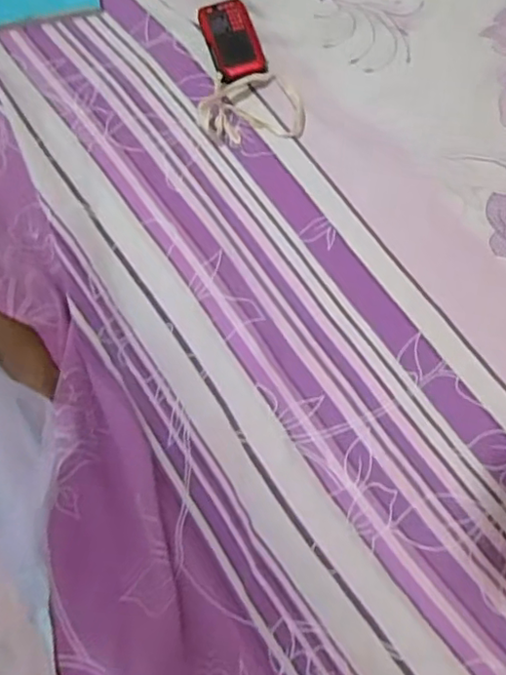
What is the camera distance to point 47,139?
2.517 feet

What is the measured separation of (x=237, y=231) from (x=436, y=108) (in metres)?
0.296

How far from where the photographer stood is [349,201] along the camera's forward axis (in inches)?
27.24

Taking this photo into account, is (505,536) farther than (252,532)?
No

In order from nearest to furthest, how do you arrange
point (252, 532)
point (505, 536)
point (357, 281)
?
point (505, 536), point (252, 532), point (357, 281)

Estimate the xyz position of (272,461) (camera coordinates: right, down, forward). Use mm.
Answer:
(26, 123, 606)

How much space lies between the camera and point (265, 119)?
74.6 centimetres

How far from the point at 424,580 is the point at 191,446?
0.887 feet

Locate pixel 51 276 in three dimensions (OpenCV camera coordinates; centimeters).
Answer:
(-22.1, -7.3, 73.4)

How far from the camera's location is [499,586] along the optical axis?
52.9 centimetres

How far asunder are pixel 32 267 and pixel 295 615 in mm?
477

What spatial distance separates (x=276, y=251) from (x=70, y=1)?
1.581 ft

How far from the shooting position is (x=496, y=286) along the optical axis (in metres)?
0.625

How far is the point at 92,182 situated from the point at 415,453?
49.8 centimetres

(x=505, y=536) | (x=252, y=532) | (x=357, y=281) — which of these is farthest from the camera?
(x=357, y=281)

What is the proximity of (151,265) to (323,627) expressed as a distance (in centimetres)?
42.6

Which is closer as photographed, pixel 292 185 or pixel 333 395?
pixel 333 395

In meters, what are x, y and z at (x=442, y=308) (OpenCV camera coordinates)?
(0.216, -0.033, 0.633)

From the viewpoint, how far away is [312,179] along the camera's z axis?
27.96 inches

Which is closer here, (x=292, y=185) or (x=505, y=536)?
(x=505, y=536)

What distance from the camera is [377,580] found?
0.549m

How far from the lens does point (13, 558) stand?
657 mm

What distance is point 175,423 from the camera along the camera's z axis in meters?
0.659
